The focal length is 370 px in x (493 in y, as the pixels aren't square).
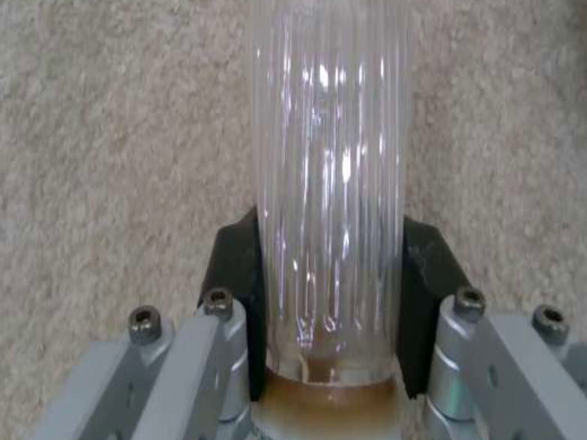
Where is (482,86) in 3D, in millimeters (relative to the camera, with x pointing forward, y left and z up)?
(124, -64, 34)

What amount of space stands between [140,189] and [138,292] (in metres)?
0.03

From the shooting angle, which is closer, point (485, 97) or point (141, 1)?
point (485, 97)

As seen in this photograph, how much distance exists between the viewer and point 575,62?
4.68 inches

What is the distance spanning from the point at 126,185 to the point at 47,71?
61mm

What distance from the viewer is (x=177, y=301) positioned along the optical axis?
0.456ft

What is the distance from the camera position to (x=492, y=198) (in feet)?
0.39

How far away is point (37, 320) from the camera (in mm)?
151

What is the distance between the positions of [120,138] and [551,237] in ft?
0.53

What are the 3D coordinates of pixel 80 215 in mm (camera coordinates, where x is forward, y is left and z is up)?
(152, 90, 1)

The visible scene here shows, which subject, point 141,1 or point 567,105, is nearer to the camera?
point 567,105

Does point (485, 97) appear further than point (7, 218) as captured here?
No

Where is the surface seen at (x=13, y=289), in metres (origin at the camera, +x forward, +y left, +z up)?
(0.155, 0.121, -0.023)

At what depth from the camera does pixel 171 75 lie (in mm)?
150

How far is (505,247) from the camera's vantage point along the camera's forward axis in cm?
11.7

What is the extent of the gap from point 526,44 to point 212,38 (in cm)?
11.4

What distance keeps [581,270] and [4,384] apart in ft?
0.71

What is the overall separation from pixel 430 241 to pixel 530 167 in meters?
0.04

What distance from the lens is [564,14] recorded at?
12.1cm

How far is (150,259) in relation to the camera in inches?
5.64

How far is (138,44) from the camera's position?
0.16 m
